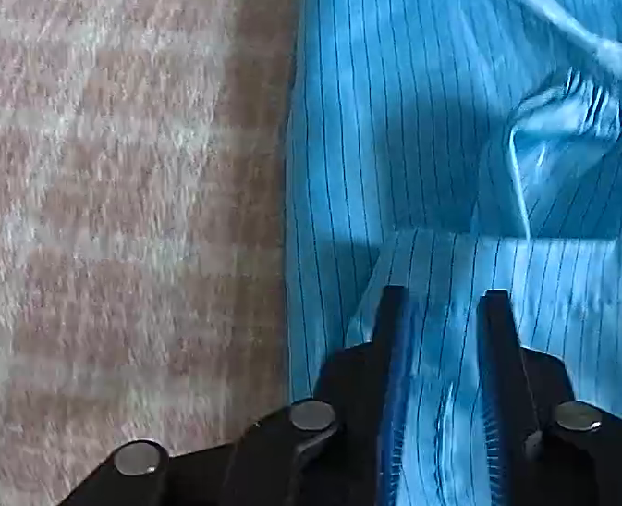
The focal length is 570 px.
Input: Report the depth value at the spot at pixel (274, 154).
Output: Seen from the camera, the spot at pixel (274, 154) lies at a depth of 7.2 inches.
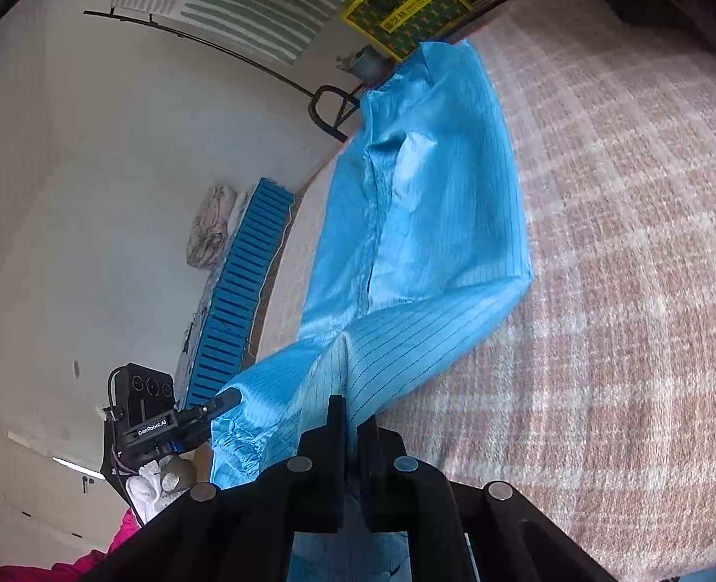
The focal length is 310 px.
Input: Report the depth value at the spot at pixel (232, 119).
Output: Seen from the camera, the spot at pixel (232, 119) lies at a depth of 66.6 inches.
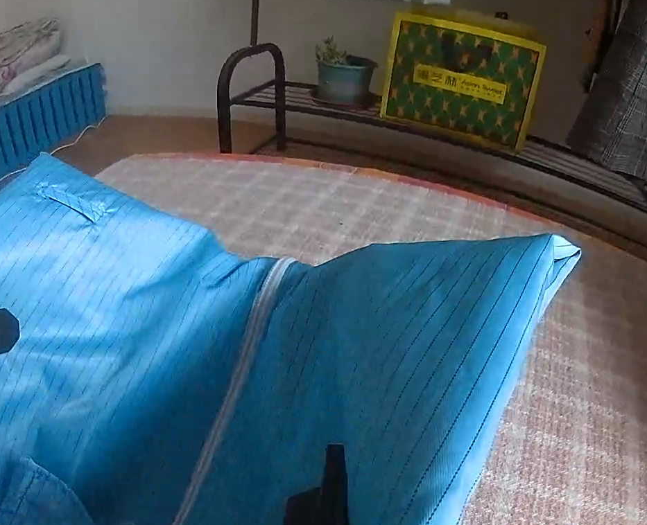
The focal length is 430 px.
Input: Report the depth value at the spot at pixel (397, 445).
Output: Seen from the camera, the spot at pixel (397, 445) lies at a depth of 3.2 inches.
